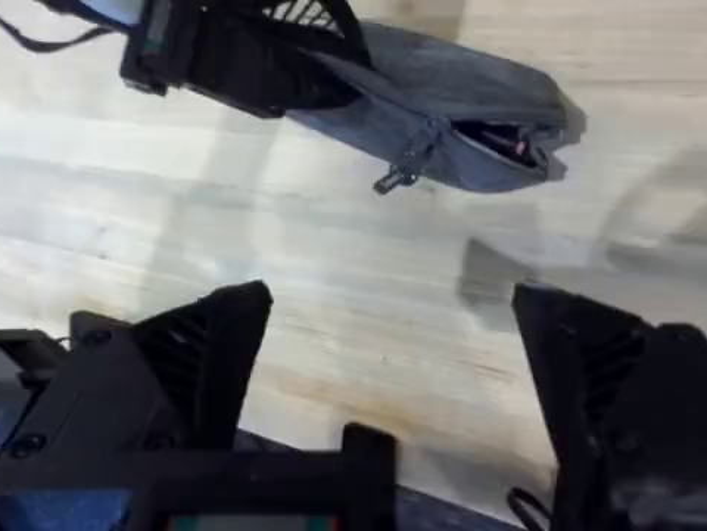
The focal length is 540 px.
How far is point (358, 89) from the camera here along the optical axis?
0.314m

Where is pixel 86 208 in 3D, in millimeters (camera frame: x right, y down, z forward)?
(-272, -58, 567)

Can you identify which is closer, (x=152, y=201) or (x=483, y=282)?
(x=483, y=282)

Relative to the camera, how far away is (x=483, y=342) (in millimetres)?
386

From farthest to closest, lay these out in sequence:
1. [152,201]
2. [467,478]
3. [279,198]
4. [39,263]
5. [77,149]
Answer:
[39,263]
[77,149]
[152,201]
[279,198]
[467,478]

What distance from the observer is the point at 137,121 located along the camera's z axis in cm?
51.7

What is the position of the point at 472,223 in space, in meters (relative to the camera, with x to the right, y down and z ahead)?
(0.084, -0.030, 0.378)

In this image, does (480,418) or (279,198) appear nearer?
(480,418)

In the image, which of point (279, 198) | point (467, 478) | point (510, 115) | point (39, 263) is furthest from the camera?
point (39, 263)

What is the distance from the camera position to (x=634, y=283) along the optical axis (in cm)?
33.4

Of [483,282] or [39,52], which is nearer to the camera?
[483,282]

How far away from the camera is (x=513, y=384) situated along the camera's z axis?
0.380 m

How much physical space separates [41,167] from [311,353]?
0.369 meters

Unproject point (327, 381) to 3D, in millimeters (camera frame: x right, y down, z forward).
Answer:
(-21, 97, 455)

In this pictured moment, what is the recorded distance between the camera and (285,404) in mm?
480

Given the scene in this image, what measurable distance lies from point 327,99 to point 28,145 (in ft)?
1.444

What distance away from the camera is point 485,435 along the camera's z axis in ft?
1.299

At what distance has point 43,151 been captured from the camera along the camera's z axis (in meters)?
0.586

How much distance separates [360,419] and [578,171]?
10.09 inches

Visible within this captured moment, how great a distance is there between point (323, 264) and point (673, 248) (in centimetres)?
25.3

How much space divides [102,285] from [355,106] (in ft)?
1.199

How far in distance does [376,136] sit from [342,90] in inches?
2.31

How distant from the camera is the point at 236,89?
27.8 centimetres
